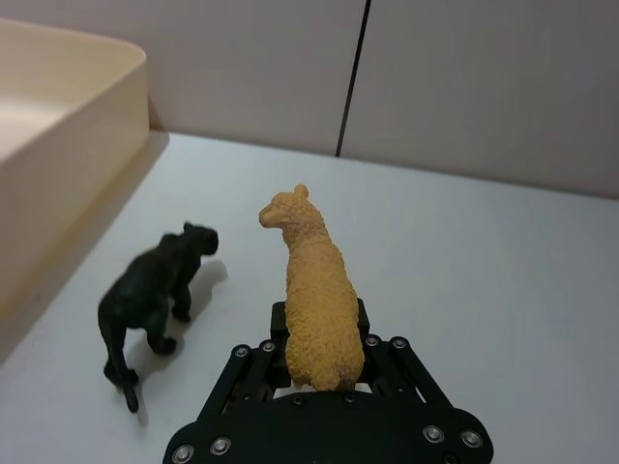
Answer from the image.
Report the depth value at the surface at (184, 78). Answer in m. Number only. 0.372
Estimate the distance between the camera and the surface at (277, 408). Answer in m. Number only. 0.111
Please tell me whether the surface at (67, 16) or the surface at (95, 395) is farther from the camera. surface at (67, 16)
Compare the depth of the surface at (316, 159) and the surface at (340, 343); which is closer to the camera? surface at (340, 343)
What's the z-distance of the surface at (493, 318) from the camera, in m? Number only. 0.264
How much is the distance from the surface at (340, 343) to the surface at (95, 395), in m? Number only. 0.128
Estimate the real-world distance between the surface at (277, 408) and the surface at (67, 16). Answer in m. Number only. 0.396
